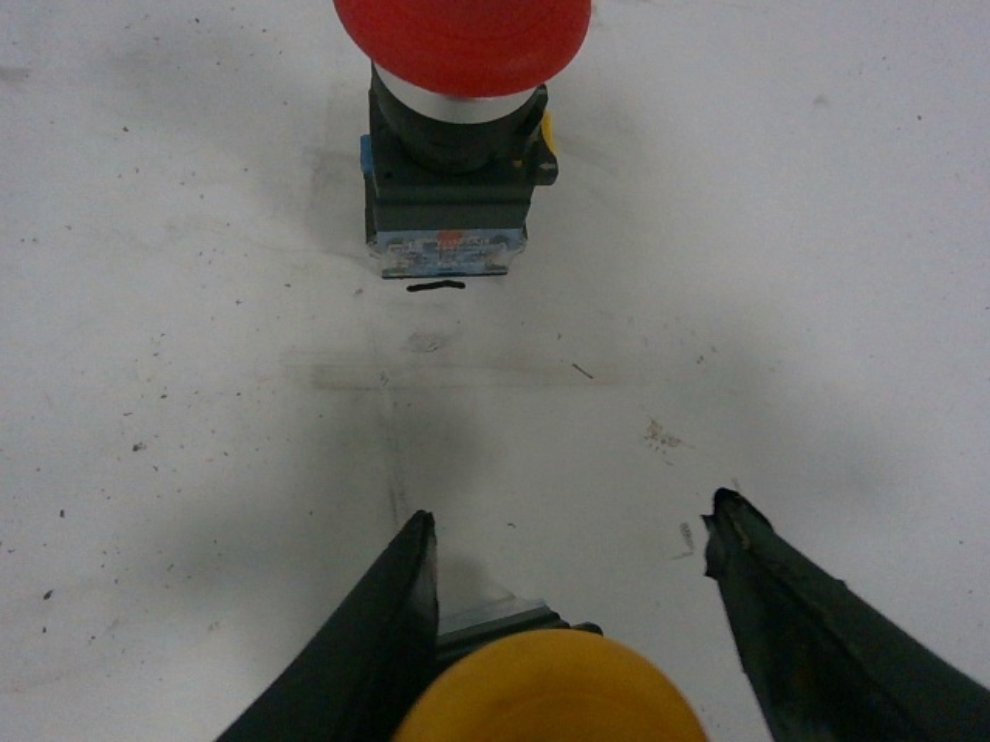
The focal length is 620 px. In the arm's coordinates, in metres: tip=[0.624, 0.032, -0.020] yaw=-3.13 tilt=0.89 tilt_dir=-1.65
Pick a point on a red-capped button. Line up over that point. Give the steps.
Red-capped button: at (455, 47)
Going straight down, the gripper lands at: (504, 544)
Error right in the image ~ -0.018 m
Error up in the image ~ 0.062 m
Image right, in the arm's axes = (cos(yaw), sin(yaw)) = (cos(-3.13), sin(-3.13)) = (-1.000, -0.012)
Image up, in the arm's axes = (-sin(yaw), cos(yaw)) = (0.012, -1.000)
Move = error right * image right + error up * image up = -0.018 * (-1.000, -0.012) + 0.062 * (0.012, -1.000) = (0.019, -0.062) m
Target = tip + move = (0.624, 0.032) + (0.019, -0.062) = (0.643, -0.030) m
Length of the move = sqrt(0.019**2 + (-0.062)**2) = 0.065 m
Lined up already (within 0.02 m)? 0.065 >= 0.02, so no
